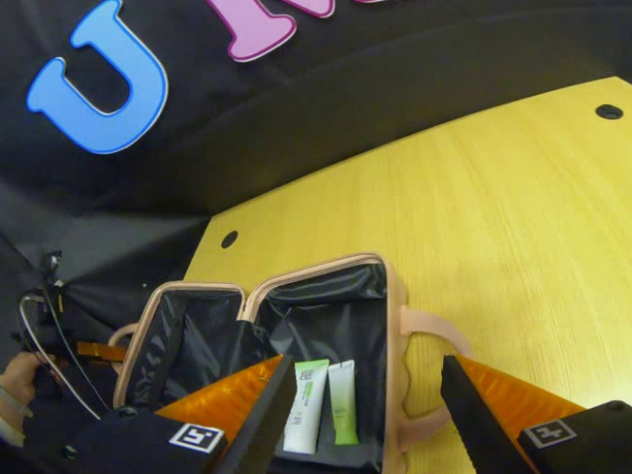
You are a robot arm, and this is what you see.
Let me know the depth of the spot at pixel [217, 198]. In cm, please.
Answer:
72.4cm
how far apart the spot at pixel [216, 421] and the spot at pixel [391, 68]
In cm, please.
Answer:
54.3cm
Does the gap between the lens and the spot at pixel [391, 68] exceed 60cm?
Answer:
No
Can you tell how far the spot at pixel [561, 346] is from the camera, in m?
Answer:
0.221m
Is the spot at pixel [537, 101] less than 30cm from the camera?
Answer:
No
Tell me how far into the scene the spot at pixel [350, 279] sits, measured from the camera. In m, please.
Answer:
0.369m
